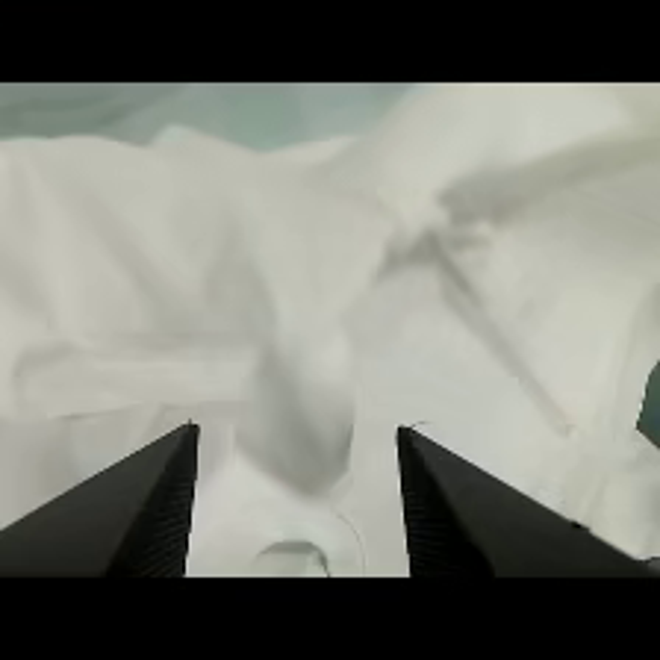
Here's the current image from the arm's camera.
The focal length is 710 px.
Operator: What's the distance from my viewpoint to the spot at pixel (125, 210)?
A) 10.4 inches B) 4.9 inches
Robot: A)
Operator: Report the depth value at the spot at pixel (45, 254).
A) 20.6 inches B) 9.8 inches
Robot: B)
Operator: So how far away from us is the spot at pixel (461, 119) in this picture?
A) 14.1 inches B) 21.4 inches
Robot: A)
